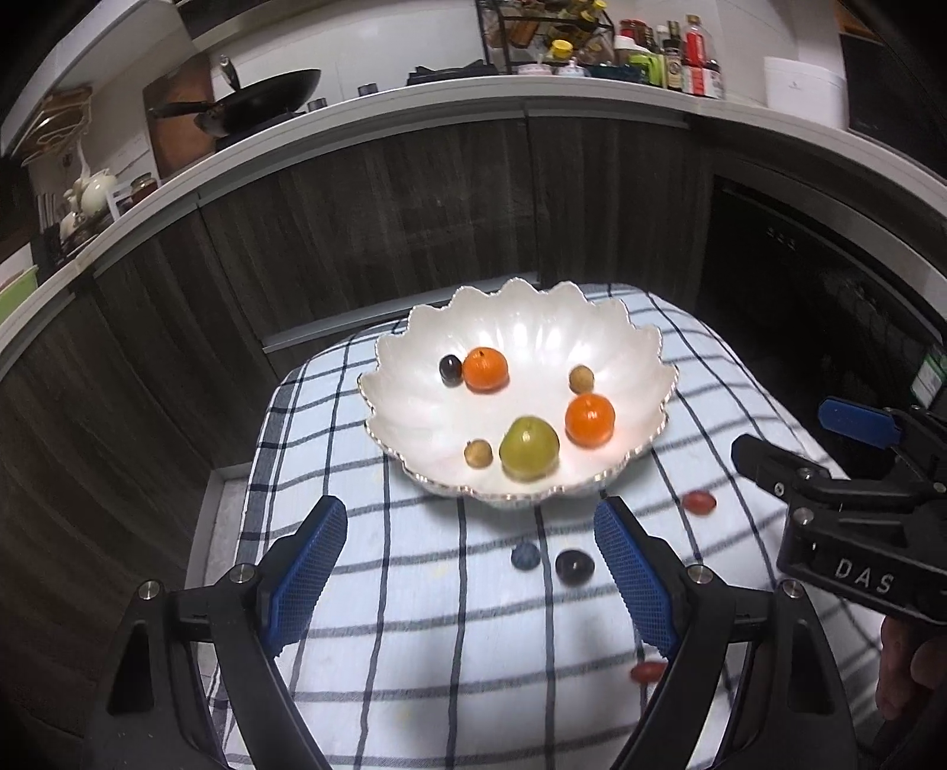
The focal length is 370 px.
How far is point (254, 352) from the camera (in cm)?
67.3
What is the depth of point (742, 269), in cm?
54.2
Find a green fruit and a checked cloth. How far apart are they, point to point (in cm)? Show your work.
Green fruit: pixel (528, 448), depth ≈ 27.1 cm
Checked cloth: pixel (415, 652), depth ≈ 20.7 cm
Gap in the image plane ≈ 16.1 cm
Depth gap = 27.1 - 20.7 = 6.4 cm
Straight-line distance = √(gap in the image plane² + depth gap²) = √(16.1² + 6.4²) = 17.3 cm
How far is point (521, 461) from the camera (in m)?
0.274
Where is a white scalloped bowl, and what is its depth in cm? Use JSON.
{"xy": [415, 415], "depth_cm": 35.3}
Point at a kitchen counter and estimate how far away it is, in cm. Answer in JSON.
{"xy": [415, 113], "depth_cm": 43.5}
